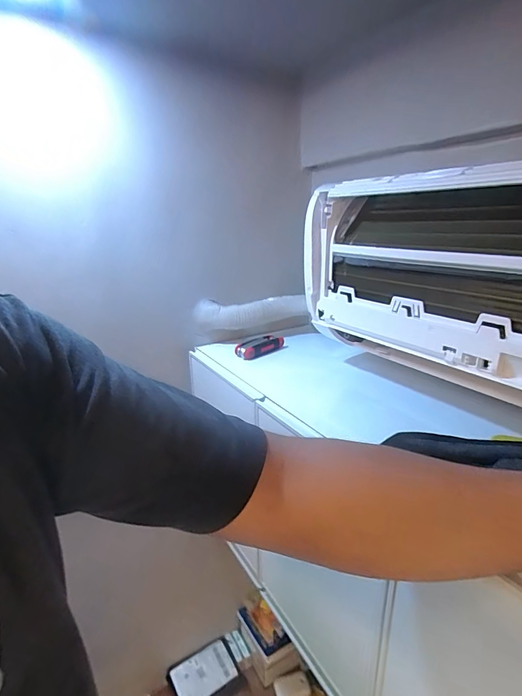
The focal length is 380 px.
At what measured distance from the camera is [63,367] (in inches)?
9.78

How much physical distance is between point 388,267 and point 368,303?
0.059 meters

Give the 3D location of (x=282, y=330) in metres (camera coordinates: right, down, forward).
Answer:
(0.050, -0.043, 0.900)

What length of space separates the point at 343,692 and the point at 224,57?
1.031 m

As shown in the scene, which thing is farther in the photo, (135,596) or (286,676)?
(135,596)

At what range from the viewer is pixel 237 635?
1.082 metres

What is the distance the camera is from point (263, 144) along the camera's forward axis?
833mm

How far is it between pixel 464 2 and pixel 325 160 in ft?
1.113

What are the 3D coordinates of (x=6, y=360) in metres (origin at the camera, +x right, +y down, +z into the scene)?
(-0.151, 0.008, 0.225)

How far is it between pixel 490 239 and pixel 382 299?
0.144 m

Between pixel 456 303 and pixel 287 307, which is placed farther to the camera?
pixel 287 307

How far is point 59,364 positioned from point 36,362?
1.4cm

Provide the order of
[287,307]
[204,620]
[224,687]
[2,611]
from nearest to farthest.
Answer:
[2,611]
[287,307]
[224,687]
[204,620]

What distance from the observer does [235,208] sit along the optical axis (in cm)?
106.1

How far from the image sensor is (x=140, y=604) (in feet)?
3.707

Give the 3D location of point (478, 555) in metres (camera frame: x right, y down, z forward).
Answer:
(0.150, 0.143, 0.262)

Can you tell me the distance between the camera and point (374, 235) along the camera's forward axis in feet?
1.764

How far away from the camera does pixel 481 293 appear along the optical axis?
40.7 centimetres

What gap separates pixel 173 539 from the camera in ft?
3.846

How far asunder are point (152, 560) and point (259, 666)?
0.416 m

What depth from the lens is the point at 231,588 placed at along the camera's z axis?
1118mm

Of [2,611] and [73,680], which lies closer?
[2,611]

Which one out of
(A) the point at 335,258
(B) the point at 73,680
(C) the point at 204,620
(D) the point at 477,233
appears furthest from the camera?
(C) the point at 204,620
